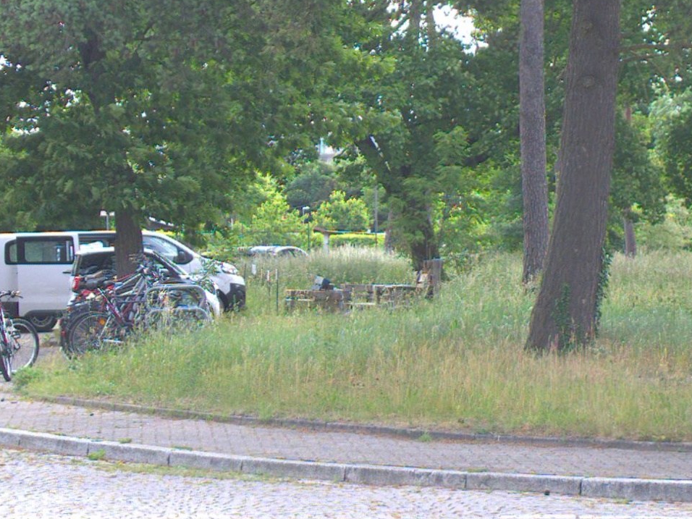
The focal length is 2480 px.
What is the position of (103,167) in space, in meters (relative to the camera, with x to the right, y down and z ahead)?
(-3.69, -1.39, 37.63)

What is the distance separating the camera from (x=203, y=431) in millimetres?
19599

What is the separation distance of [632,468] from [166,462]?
358 centimetres

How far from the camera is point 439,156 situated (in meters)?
60.5

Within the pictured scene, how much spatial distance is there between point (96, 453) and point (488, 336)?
24.7 feet

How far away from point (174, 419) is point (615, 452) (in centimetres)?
451

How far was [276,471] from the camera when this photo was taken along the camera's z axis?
57.4 ft

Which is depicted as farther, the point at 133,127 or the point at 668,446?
the point at 133,127

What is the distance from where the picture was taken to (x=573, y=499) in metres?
15.8

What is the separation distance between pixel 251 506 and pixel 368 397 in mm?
5747

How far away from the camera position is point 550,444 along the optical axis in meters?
18.0

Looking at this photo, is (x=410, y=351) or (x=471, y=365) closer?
(x=471, y=365)

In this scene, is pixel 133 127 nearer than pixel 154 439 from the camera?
No

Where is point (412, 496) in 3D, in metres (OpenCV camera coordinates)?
(0.42, 1.48, 15.59)

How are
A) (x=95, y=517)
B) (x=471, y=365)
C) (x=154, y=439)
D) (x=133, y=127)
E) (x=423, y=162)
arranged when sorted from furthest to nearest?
(x=423, y=162)
(x=133, y=127)
(x=471, y=365)
(x=154, y=439)
(x=95, y=517)

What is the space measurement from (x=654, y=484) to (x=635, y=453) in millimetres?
1784

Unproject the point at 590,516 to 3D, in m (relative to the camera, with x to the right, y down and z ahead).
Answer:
(1.40, 1.47, 14.29)

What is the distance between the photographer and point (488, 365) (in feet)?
75.7

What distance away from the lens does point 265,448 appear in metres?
18.5

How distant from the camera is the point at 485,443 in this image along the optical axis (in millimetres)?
18338

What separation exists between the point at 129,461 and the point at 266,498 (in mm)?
3515

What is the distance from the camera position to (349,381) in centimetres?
2246

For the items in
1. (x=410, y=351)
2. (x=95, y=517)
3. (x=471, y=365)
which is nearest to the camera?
(x=95, y=517)
